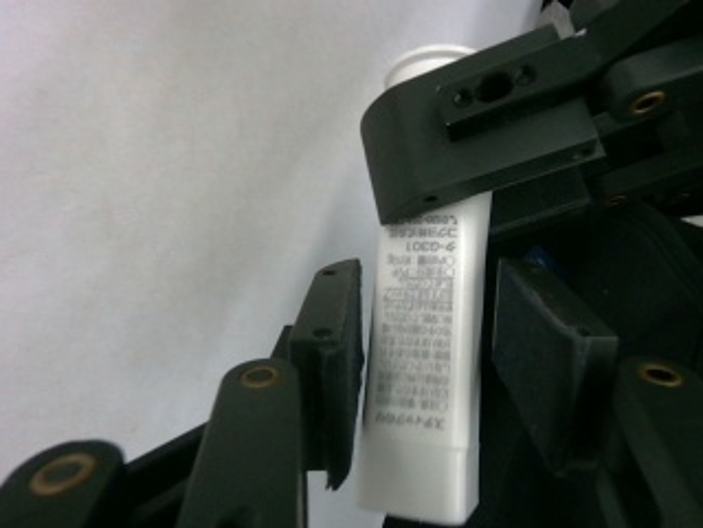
Depth reading at the white tube near (420, 364) in inches? Roughly is fine. Answer in JSON.
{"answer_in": 3}
Please report the distance between the lens and the surface at (530, 177). In inches, please. Roughly is fine. Answer in JSON.
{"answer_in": 3}
Determine whether the surface at (504, 141) is positioned at a distance of less than 1 inch from the camera. Answer in JSON.
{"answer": false}
